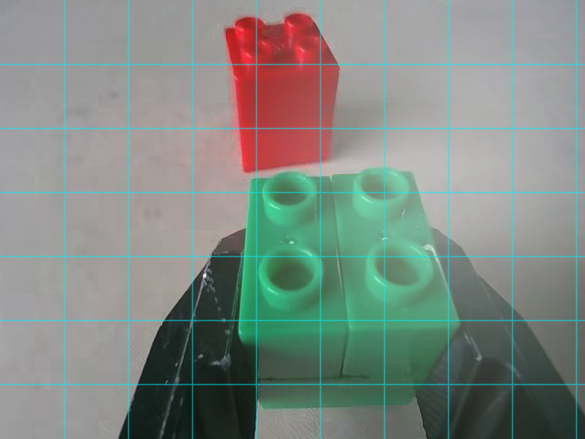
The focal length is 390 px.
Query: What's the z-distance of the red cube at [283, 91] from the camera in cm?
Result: About 12.0 centimeters
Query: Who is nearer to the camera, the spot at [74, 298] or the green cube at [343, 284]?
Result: The green cube at [343, 284]
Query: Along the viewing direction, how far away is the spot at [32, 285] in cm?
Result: About 11.6 centimeters
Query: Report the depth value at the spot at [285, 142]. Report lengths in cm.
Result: About 13.5 centimeters
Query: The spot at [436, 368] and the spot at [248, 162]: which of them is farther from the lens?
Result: The spot at [248, 162]
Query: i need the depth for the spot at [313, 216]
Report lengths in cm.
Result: About 7.4 centimeters
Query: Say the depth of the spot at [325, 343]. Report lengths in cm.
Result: About 6.2 centimeters
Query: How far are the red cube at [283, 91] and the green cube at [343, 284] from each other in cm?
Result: About 7.5 centimeters
